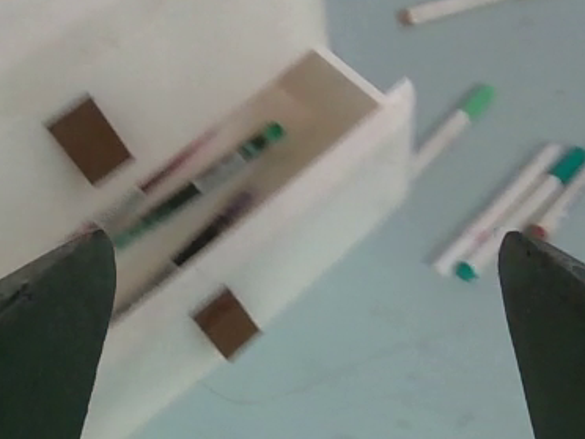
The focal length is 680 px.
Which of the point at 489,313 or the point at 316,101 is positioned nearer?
the point at 316,101

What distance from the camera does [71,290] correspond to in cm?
12.9

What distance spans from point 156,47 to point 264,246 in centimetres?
9.3

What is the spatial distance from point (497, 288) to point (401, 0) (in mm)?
256

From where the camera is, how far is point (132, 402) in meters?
0.306

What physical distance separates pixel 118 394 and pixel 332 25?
0.352 metres

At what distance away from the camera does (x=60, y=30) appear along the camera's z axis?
225mm

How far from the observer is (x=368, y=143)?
0.983ft

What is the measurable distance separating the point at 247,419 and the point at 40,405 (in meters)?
0.302

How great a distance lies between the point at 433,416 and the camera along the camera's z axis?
389 millimetres

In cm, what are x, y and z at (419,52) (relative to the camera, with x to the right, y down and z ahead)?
(9.8, -12.9, 51.2)

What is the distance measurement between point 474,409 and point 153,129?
0.787ft

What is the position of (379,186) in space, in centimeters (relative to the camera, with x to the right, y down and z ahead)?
(4.3, -1.7, 33.2)

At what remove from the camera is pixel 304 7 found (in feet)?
0.996

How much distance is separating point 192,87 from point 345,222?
0.101m

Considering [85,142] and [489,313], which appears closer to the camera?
[85,142]

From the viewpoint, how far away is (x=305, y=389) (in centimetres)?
40.7

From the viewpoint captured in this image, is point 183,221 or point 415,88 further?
point 415,88

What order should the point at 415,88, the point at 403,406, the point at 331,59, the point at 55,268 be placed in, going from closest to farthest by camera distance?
the point at 55,268 → the point at 331,59 → the point at 403,406 → the point at 415,88

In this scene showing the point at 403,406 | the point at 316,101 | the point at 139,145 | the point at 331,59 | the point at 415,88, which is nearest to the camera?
the point at 139,145

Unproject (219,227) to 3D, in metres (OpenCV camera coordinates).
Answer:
(-0.039, 0.004, 0.368)

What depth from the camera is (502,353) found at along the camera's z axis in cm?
39.9

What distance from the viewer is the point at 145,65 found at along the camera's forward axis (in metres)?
0.259
